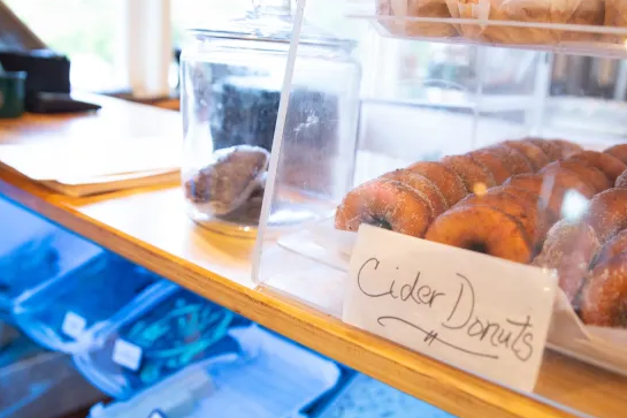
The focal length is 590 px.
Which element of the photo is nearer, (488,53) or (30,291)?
(488,53)

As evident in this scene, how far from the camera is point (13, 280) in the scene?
1.48 metres

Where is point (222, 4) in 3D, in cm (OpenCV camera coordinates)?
(-62, -140, 402)

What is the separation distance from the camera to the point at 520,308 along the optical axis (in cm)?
43

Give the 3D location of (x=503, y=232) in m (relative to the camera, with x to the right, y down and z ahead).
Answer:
(0.17, 0.02, 0.50)

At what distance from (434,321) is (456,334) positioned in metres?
0.02

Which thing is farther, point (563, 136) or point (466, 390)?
point (563, 136)

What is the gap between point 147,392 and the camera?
119 cm

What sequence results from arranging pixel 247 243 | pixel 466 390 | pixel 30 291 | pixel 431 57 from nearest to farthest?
pixel 466 390
pixel 247 243
pixel 431 57
pixel 30 291

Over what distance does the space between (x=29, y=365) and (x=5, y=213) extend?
0.45 metres

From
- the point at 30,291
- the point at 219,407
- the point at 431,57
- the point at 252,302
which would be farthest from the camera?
the point at 30,291

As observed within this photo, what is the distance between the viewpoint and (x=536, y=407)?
42 cm

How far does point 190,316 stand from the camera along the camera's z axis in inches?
48.8

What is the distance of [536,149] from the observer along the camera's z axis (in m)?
0.80

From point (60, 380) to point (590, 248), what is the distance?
1.38 metres

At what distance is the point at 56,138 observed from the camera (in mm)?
1359

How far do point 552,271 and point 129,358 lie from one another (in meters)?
0.98

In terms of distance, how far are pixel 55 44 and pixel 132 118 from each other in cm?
239

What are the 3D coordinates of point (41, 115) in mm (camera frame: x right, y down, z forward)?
(-773, -269, 1741)

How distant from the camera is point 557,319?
0.45 m

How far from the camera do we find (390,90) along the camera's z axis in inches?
35.7

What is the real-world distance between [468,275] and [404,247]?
62mm
